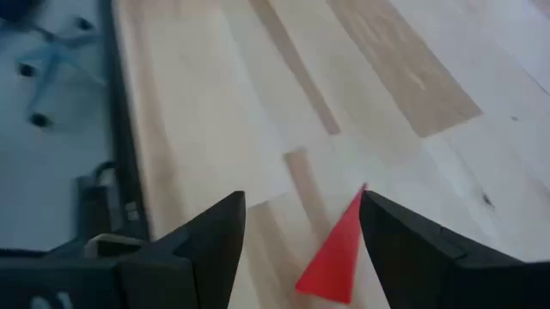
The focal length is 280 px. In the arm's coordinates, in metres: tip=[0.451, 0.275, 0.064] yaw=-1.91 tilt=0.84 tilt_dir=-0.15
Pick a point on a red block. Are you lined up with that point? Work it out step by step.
Red block: pixel (325, 281)
Going straight down, the gripper lands at: (318, 235)
Offset right in the image ≈ 0.002 m
Offset up in the image ≈ -0.026 m
Image right, in the arm's axes = (cos(yaw), sin(yaw)) = (cos(-1.91), sin(-1.91)) = (-0.333, -0.943)
Image up, in the arm's axes = (-sin(yaw), cos(yaw)) = (0.943, -0.333)
Move = offset right × image right + offset up × image up = 0.002 × (-0.333, -0.943) + (-0.026) × (0.943, -0.333) = (-0.025, 0.007) m
New position = tip + move = (0.451, 0.275) + (-0.025, 0.007) = (0.426, 0.282) m
Length of the move = √((-0.025)² + 0.007²) = 0.026 m
Lined up (within 0.02 m)? 0.026 ≥ 0.02, so no
